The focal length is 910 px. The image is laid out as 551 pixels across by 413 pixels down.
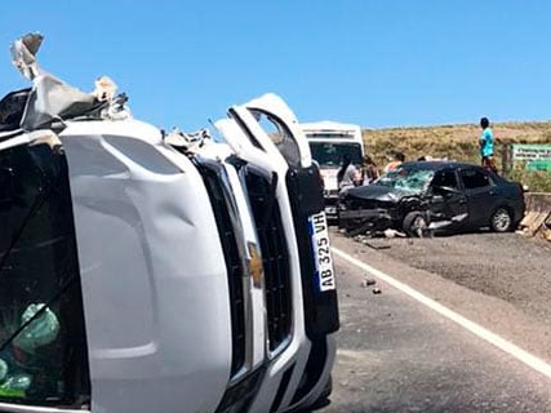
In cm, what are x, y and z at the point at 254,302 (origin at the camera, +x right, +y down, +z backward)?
(-11, 51, -485)

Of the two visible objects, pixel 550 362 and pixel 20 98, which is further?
pixel 550 362

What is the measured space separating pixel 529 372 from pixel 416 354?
1038 mm

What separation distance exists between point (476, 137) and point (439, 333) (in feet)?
241

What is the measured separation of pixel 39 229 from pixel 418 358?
3.64 m

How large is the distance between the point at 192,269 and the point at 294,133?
135 cm

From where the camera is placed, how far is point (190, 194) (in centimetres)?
469

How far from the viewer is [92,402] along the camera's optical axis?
16.5ft

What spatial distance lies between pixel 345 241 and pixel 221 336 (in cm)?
1441

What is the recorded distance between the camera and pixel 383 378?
6791 mm

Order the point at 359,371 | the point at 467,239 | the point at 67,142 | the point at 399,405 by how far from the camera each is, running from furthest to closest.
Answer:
the point at 467,239 → the point at 359,371 → the point at 399,405 → the point at 67,142

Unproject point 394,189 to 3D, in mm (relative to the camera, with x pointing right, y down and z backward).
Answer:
(2566, -378, -19687)

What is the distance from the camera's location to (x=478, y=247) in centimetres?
1780

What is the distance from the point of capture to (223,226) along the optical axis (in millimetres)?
4845

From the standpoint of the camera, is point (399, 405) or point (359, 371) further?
point (359, 371)

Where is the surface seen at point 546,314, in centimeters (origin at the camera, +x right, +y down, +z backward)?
(292, 116, -985)

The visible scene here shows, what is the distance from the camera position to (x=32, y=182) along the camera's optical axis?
16.7 ft

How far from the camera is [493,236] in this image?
65.7 ft

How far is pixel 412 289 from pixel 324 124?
1433 centimetres

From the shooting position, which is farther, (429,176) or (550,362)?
(429,176)

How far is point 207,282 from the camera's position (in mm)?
4709

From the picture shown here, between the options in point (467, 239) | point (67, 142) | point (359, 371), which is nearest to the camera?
point (67, 142)

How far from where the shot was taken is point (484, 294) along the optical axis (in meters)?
11.3
